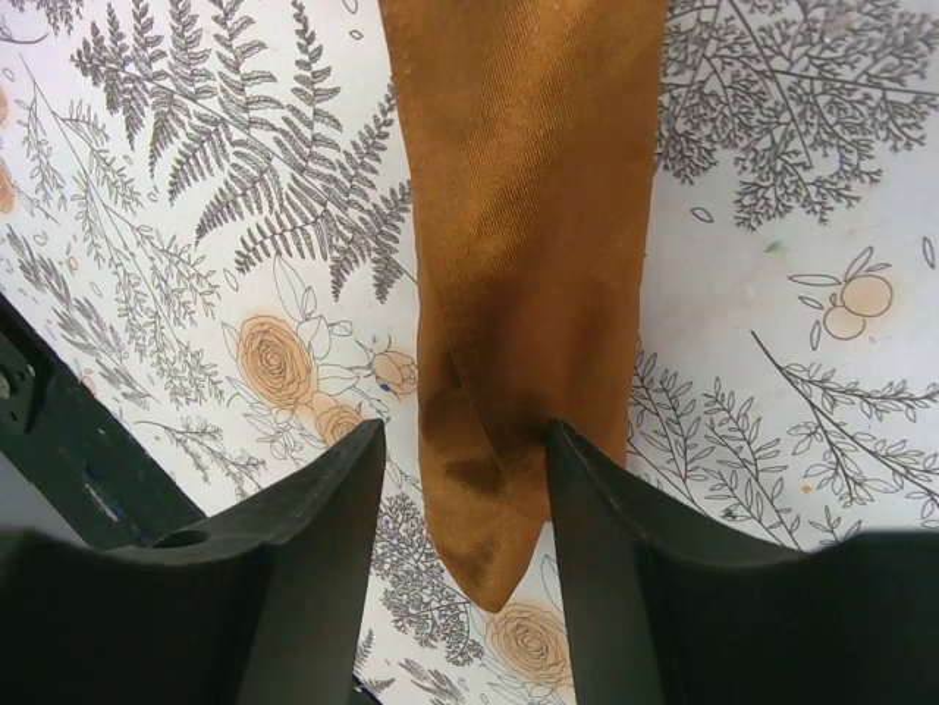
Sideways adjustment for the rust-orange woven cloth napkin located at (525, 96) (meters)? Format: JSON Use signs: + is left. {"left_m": -0.013}
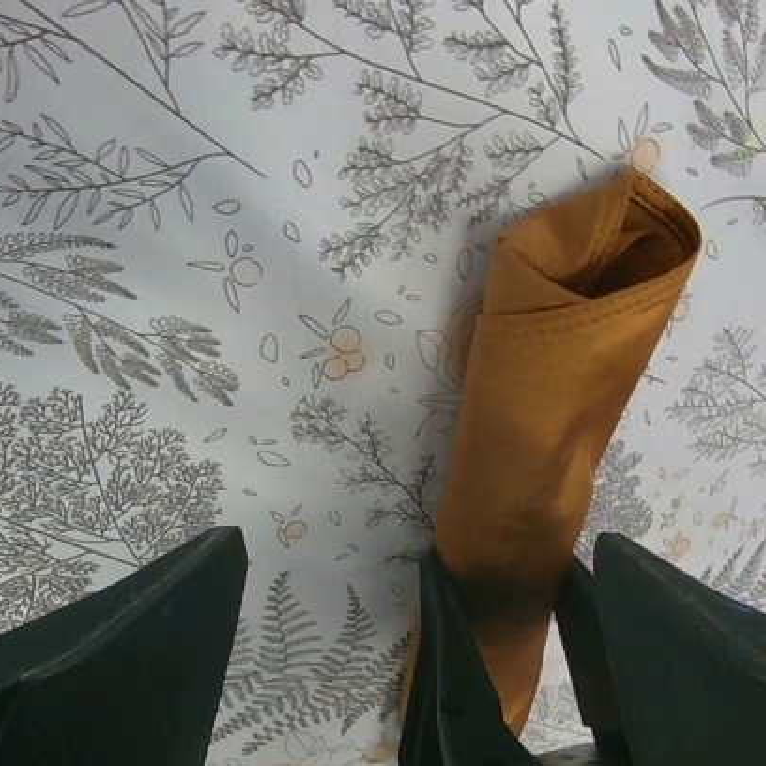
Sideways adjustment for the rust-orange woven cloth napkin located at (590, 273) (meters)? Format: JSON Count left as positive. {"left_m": -0.052}
